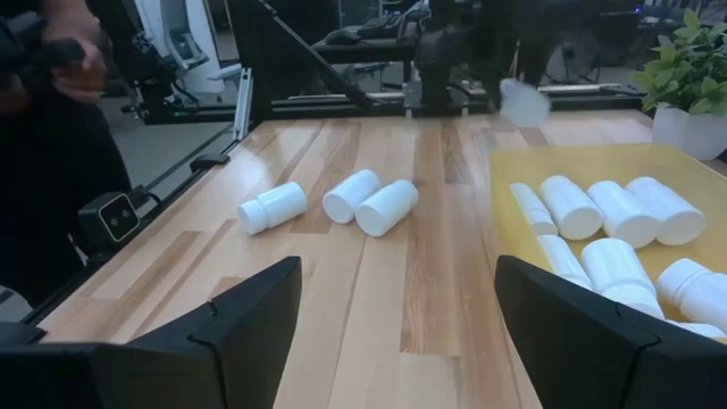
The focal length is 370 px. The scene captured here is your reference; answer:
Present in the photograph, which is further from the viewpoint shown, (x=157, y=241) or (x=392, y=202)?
(x=157, y=241)

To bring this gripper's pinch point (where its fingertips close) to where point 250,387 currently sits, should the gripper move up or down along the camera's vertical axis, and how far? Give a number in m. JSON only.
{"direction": "down", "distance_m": 0.017}

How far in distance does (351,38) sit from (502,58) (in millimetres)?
970

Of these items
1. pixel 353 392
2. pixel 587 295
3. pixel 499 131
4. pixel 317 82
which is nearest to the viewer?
pixel 587 295

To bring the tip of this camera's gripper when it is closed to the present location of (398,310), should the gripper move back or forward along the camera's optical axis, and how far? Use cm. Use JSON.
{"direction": "forward", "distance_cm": 19.5}

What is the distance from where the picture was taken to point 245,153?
0.624m

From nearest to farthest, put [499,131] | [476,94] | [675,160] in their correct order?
[675,160]
[499,131]
[476,94]

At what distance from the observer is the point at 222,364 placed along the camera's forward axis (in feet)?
0.200

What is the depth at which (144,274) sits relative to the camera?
1.202ft

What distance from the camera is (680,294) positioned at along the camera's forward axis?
263mm

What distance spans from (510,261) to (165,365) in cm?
8.3

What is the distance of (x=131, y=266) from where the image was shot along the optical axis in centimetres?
37.9

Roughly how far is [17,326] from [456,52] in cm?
45.6

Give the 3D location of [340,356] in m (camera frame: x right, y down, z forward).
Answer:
(-0.018, 0.110, 0.271)

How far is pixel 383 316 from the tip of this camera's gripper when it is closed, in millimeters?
205

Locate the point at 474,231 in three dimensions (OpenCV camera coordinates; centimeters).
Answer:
(11.6, 2.6, 39.1)

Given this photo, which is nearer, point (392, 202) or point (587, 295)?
point (587, 295)

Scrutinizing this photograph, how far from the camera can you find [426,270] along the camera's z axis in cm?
34.3

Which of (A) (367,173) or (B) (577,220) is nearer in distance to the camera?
(B) (577,220)

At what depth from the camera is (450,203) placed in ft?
1.440

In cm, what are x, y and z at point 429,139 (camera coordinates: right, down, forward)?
(10.9, -11.3, 62.0)

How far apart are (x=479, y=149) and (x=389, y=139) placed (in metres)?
0.154

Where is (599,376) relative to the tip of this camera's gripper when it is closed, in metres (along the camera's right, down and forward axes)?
(0.031, 0.012, -0.044)

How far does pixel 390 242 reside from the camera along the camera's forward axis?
384 millimetres

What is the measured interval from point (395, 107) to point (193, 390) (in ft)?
2.388

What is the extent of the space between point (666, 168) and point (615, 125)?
280 millimetres

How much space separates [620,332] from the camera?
0.061m
